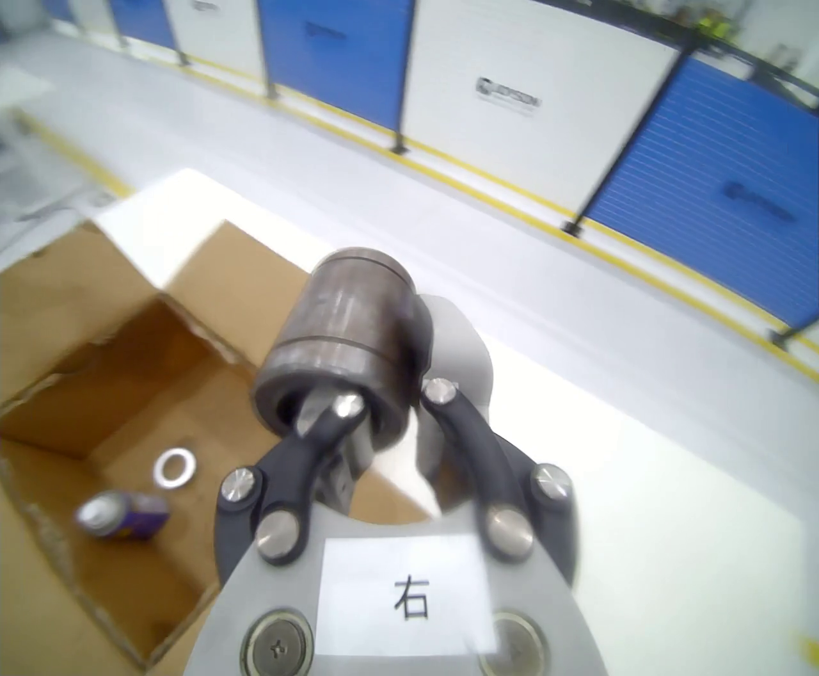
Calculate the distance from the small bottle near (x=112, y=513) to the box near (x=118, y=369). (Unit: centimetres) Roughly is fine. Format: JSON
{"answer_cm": 18}
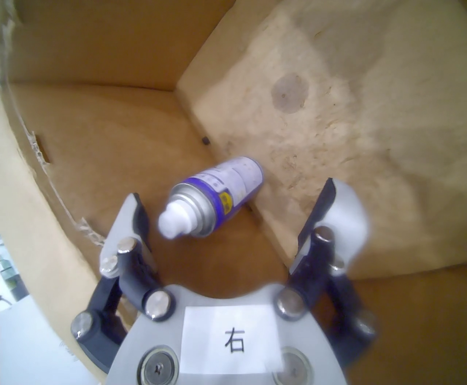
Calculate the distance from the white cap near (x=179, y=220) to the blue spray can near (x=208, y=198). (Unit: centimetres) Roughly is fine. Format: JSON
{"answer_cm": 2}
